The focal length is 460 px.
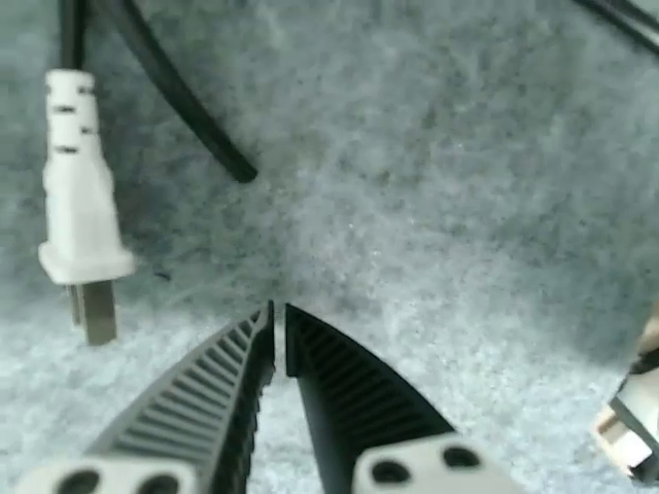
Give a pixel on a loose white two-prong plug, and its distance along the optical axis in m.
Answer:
(77, 206), 0.086 m

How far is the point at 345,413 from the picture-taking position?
89 mm

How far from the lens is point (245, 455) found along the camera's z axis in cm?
8.9

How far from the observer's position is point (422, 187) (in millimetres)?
118

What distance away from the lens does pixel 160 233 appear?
0.11 meters

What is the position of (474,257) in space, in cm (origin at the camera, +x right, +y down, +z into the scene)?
(4.1, 0.3, 13.1)

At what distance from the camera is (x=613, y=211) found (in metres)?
0.14

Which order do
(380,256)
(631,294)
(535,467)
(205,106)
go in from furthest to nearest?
(535,467) > (631,294) > (380,256) > (205,106)

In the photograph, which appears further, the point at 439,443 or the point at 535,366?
the point at 535,366

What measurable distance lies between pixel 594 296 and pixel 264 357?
4.17 inches

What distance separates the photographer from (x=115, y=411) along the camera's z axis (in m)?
0.13

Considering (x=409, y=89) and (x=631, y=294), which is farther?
(x=631, y=294)

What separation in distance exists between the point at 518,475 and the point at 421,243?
0.11 m

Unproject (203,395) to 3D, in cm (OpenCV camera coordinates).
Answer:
(-2.4, 2.9, 9.0)

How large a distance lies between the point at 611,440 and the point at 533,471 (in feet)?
0.11

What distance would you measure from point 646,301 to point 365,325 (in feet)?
0.31

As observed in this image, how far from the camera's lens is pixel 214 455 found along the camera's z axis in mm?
76

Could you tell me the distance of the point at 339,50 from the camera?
0.10 meters
